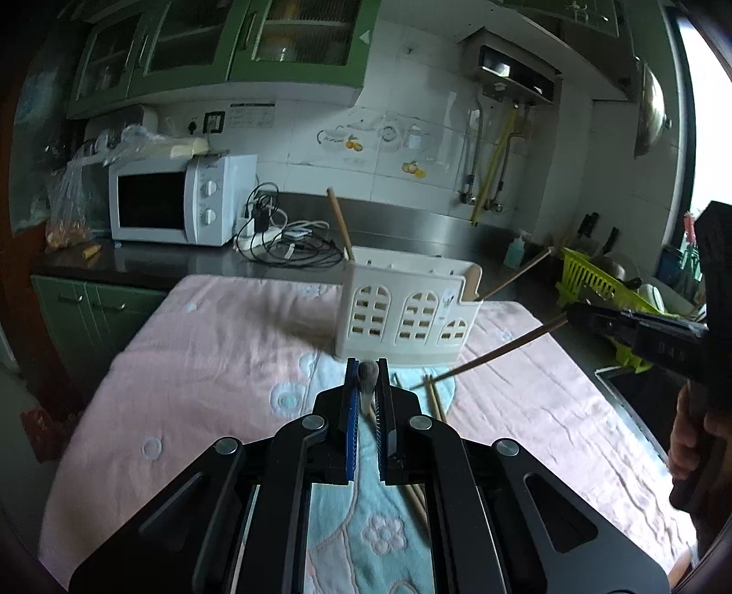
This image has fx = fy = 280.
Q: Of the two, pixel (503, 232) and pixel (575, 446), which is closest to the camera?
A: pixel (575, 446)
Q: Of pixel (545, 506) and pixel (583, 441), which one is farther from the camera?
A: pixel (583, 441)
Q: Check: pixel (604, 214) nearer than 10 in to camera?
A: no
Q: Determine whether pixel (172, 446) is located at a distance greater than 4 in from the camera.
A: yes
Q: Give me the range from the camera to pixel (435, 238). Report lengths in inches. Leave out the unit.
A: 44.2
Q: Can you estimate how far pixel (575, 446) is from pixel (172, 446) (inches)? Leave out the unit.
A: 19.1
